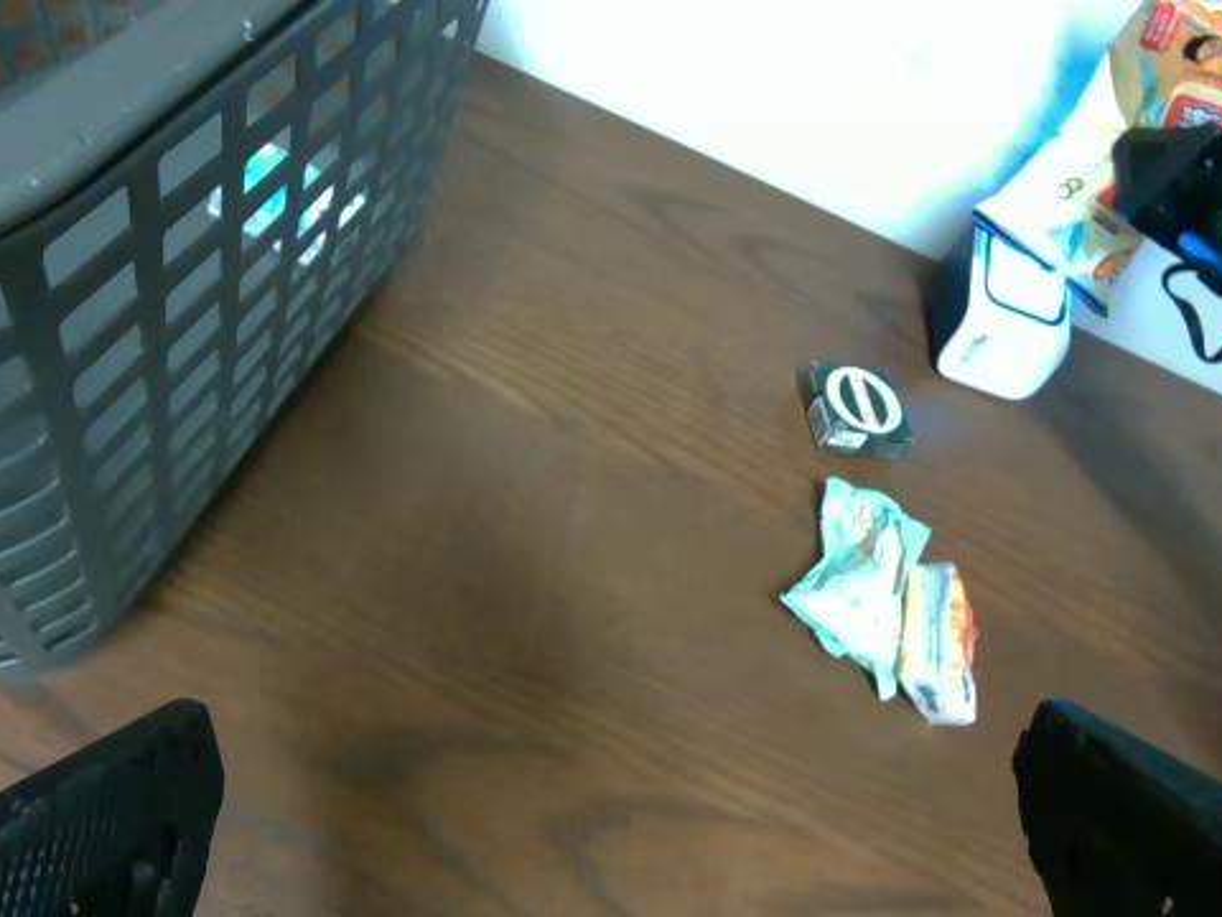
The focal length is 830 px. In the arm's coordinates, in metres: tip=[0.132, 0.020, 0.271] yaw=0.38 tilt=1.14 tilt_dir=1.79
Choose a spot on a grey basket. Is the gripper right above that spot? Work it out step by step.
Grey basket: at (87, 271)
Where the gripper would land: below the picture
Error right in the picture ≈ -0.101 m
Error up in the picture ≈ 0.109 m
Picture right, in the arm's axes = (cos(yaw), sin(yaw)) = (cos(0.38), sin(0.38)) = (0.929, 0.371)
Picture up, in the arm's axes = (-sin(yaw), cos(yaw)) = (-0.371, 0.929)
Move = error right * picture right + error up * picture up = -0.101 * (0.929, 0.371) + 0.109 * (-0.371, 0.929) = (-0.134, 0.064) m
Target = tip + move = (0.132, 0.020) + (-0.134, 0.064) = (-0.002, 0.084) m
Length of the move = sqrt((-0.134)^2 + 0.064^2) = 0.148 m
Lined up (within 0.02 m)? 0.148 >= 0.02, so no
